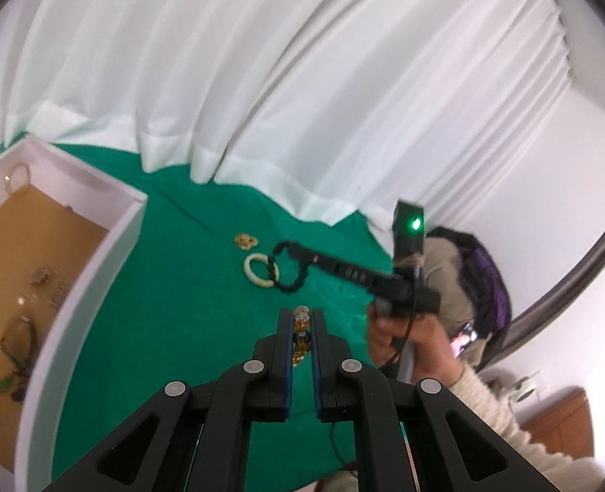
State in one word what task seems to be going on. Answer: sorting
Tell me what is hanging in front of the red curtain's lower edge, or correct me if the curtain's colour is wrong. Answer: the curtain is white, not red
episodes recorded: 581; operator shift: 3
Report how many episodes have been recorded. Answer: 581 episodes
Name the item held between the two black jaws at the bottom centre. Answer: a beaded bracelet
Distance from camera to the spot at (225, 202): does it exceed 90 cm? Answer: no
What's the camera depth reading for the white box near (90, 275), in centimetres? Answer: 21.0 cm or so.
